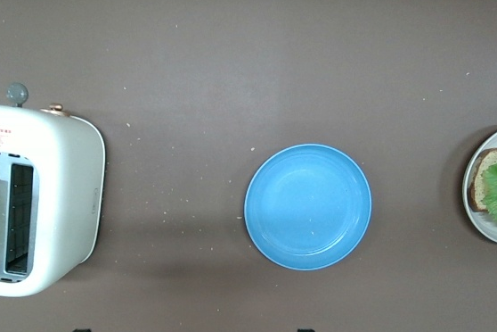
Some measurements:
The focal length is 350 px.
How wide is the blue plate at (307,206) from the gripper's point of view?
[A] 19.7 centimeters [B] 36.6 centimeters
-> [A]
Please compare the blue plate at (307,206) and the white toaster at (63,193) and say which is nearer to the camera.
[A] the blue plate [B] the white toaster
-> [B]
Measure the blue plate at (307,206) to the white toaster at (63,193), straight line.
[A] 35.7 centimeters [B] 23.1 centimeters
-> [A]
